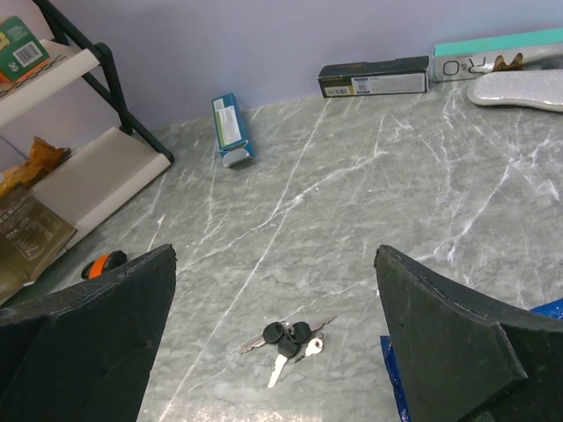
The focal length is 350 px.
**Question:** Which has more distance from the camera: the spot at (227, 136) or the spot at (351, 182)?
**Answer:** the spot at (227, 136)

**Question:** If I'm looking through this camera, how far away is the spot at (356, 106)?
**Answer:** ~24.0 inches

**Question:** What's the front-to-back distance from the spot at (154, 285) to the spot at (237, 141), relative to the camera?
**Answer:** ~17.9 inches

